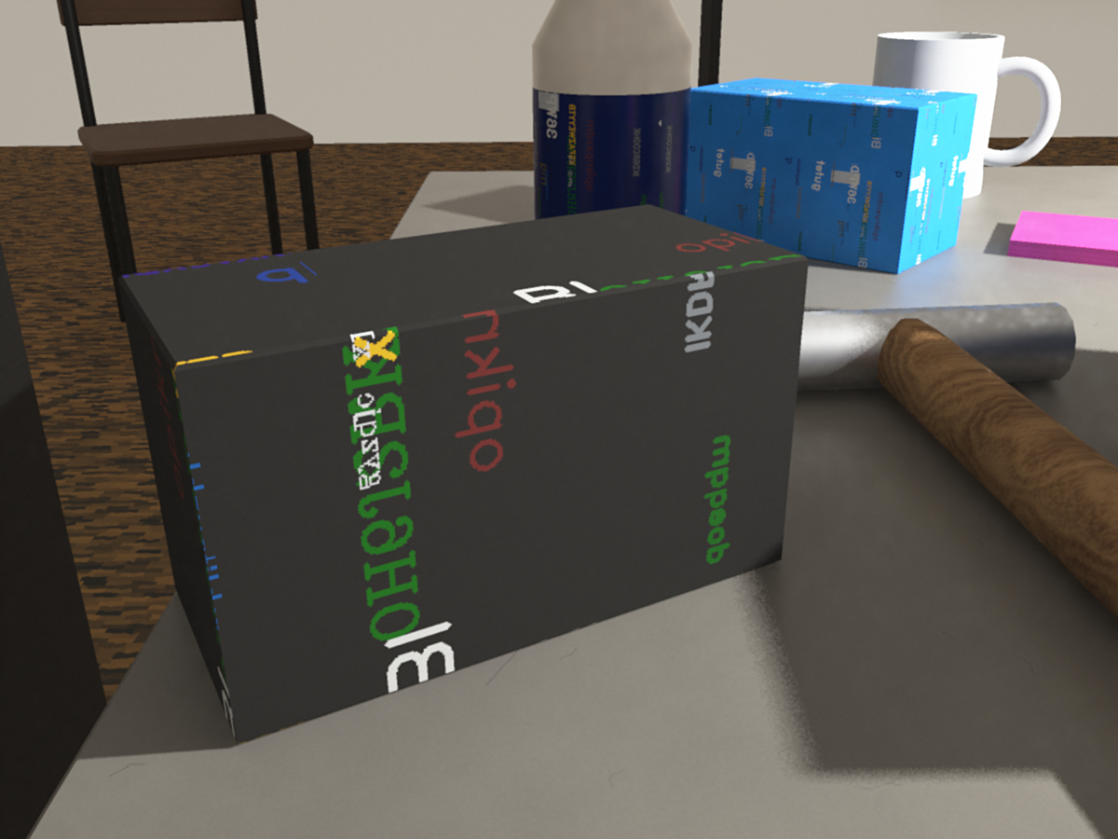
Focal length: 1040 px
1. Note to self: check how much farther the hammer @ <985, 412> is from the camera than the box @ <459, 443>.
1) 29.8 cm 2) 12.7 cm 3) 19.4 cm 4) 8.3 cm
4
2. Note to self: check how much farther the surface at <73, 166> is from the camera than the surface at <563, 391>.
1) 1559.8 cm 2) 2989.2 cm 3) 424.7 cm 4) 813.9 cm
3
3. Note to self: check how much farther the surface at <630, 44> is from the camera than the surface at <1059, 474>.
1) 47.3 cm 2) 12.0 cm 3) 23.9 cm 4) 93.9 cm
2
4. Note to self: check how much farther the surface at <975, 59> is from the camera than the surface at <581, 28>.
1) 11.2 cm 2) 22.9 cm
2
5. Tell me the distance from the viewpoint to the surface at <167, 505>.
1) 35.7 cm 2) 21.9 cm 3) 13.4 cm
2
